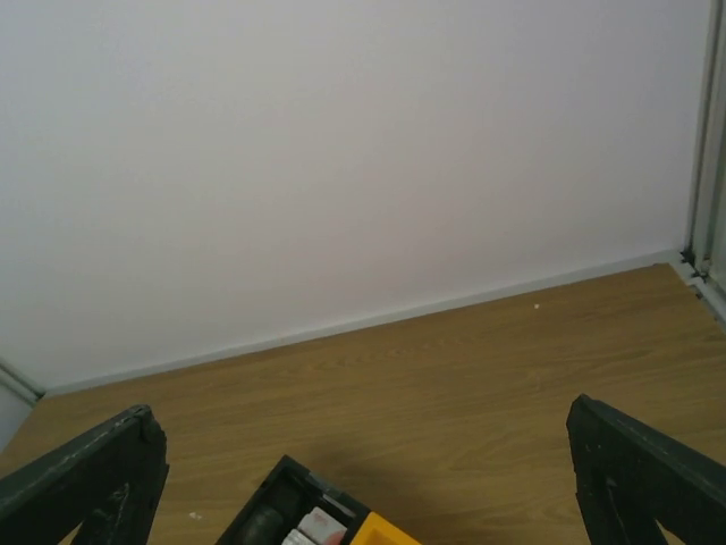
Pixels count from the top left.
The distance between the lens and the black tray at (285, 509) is 464 mm.
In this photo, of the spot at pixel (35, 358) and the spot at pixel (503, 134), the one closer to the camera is the spot at pixel (503, 134).
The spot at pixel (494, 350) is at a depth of 570 mm.
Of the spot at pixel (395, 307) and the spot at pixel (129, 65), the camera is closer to the spot at pixel (129, 65).
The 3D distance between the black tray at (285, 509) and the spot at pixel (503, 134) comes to 475 mm.
